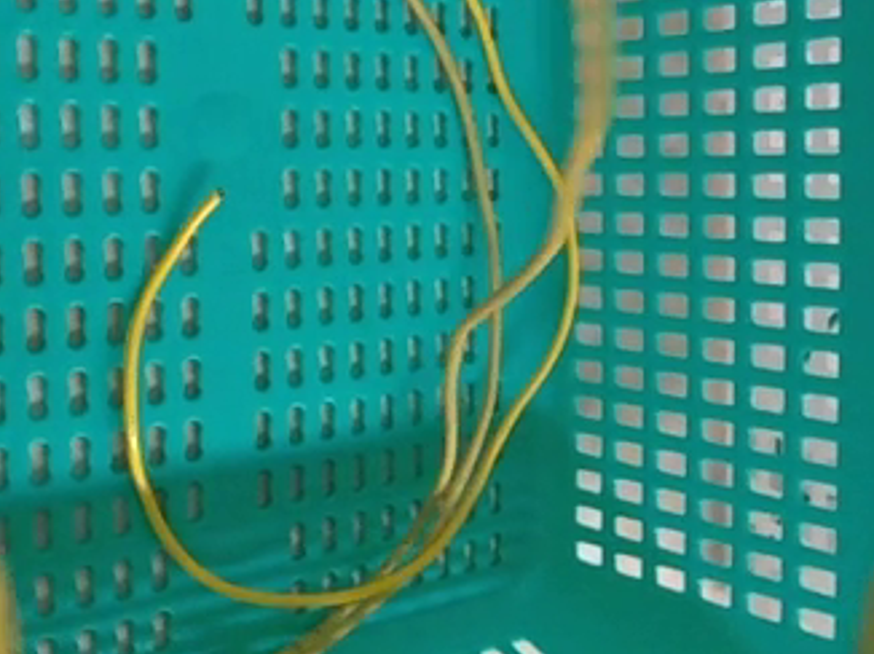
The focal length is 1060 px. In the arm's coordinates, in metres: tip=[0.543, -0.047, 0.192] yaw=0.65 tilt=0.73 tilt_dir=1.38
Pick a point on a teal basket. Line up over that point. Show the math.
Teal basket: at (741, 105)
Where the gripper would land: (14, 378)
Offset right in the image ≈ 0.157 m
Offset up in the image ≈ 0.064 m
Image right, in the arm's axes = (cos(yaw), sin(yaw)) = (cos(0.65), sin(0.65)) = (0.796, 0.605)
Image up, in the arm's axes = (-sin(yaw), cos(yaw)) = (-0.605, 0.796)
Move = offset right * image right + offset up * image up = 0.157 * (0.796, 0.605) + 0.064 * (-0.605, 0.796) = (0.086, 0.146) m
Target = tip + move = (0.543, -0.047) + (0.086, 0.146) = (0.629, 0.099) m
Distance to move = sqrt(0.086^2 + 0.146^2) = 0.169 m
Lined up already (within 0.02 m)? 0.169 >= 0.02, so no
